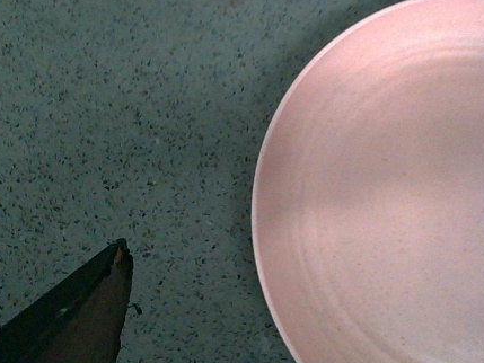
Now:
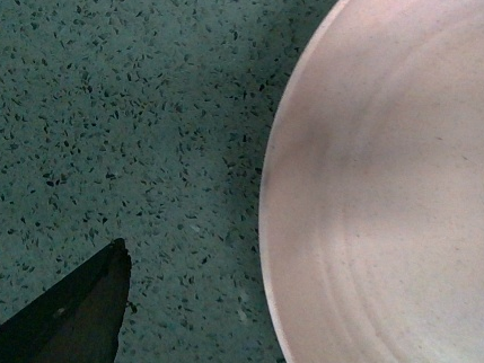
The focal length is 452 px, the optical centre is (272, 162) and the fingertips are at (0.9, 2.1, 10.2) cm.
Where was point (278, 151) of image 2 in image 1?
[266, 162]
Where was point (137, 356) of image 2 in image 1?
[160, 318]
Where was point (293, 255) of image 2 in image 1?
[277, 238]
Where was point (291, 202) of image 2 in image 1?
[276, 199]
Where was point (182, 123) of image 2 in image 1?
[202, 147]
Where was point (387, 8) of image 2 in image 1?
[346, 69]
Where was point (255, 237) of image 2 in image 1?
[250, 228]
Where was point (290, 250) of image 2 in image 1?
[275, 234]
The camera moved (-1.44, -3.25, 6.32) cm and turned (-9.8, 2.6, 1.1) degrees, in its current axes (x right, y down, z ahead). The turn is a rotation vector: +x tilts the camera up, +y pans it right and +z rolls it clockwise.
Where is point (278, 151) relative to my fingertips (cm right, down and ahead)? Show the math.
Same point in image 1: (266, 162)
Lens distortion: small
Corrected for the turn = (266, 162) rotated by (9.8, -2.6, -1.1) degrees = (244, 84)
Shift in y = 84 − 151 = -67 px
Pixels from centre = 84 − 162 = -78 px
Depth = (focal length × move down − pixels from centre × move ahead) / shift = (452 × (-3.25) − (-78) × 6.32) / (-67) = (-1469 − (-492.96)) / (-67) = -976.04 / (-67) = 14.6 cm
Right of the camera = (x − centre x) × depth / focal length = (278 − 272) × 14.6 / 452 = 0.2 cm
Down from the camera = (y − centre y) × depth / focal length = (151 − 162) × 14.6 / 452 = -0.4 cm
Offset = (right, down, depth) − fingertips = (0.2, -0.4, 14.6) − (0.9, 2.1, 10.2) = (-0.7, -2.5, 4.4) cm
Is that point where the fingertips would close? no
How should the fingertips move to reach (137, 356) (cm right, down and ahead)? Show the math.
Same point in image 1: (160, 318)
Lens distortion: small
Corrected for the turn = (160, 318) rotated by (9.8, -2.6, -1.1) degrees = (145, 239)
Shift in y = 239 − 356 = -117 px
Pixels from centre = 239 − 162 = 77 px
Depth = (focal length × move down − pixels from centre × move ahead) / shift = (452 × (-3.25) − 77 × 6.32) / (-117) = (-1469 − 486.64) / (-117) = -1955.64 / (-117) = 16.7 cm
Right of the camera = (x − centre x) × depth / focal length = (137 − 272) × 16.7 / 452 = -5.0 cm
Down from the camera = (y − centre y) × depth / focal length = (356 − 162) × 16.7 / 452 = 7.2 cm
Offset = (right, down, depth) − fingertips = (-5.0, 7.2, 16.7) − (0.9, 2.1, 10.2) = (-5.9, 5.1, 6.5) cm
Is that point where the fingertips would close? no
